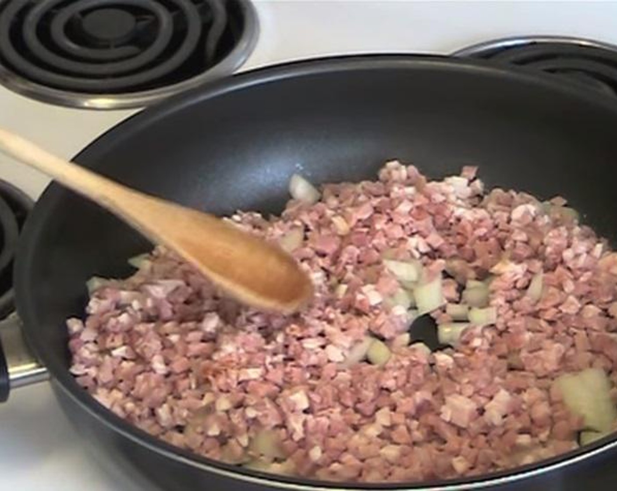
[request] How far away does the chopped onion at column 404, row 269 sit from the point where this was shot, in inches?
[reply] ~35.9 in
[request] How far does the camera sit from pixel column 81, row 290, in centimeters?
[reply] ~88.9 cm
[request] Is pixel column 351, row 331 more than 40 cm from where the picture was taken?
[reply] yes
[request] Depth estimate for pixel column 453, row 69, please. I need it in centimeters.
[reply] ~93.6 cm
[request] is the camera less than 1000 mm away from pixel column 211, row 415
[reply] yes
